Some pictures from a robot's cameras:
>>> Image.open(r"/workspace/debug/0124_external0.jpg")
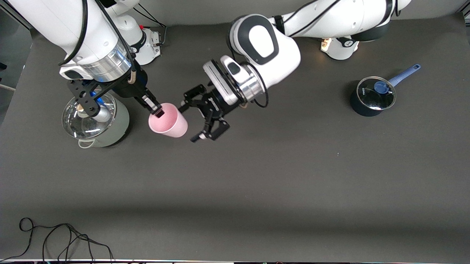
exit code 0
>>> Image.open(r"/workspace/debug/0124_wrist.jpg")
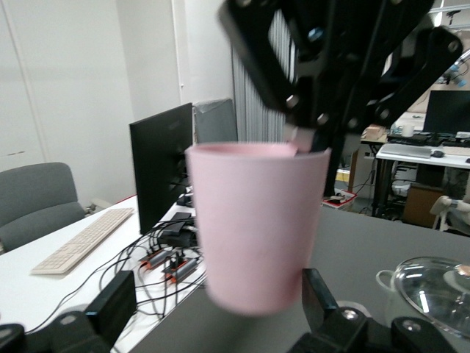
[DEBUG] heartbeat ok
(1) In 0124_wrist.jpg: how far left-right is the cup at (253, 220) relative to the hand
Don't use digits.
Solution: Right by two centimetres.
